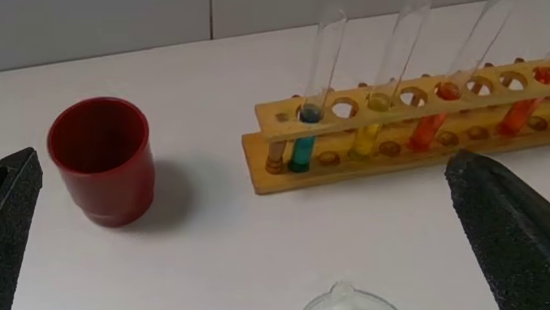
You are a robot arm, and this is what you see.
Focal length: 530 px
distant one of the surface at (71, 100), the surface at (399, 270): the surface at (71, 100)
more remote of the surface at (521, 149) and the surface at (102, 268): the surface at (521, 149)
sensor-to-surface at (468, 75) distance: 453 mm
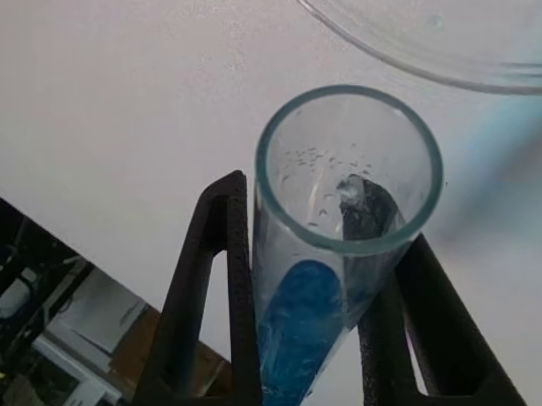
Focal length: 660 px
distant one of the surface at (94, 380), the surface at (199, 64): the surface at (94, 380)
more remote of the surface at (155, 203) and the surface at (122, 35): the surface at (155, 203)
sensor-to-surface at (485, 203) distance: 203 mm
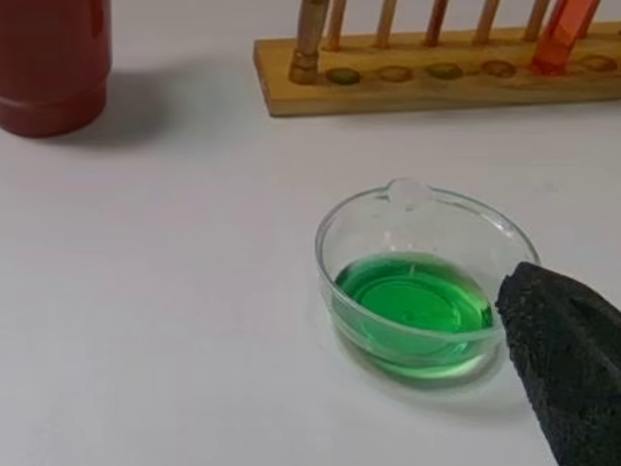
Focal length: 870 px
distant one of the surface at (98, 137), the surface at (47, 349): the surface at (98, 137)
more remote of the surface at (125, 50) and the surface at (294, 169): the surface at (125, 50)
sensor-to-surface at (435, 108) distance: 528 mm
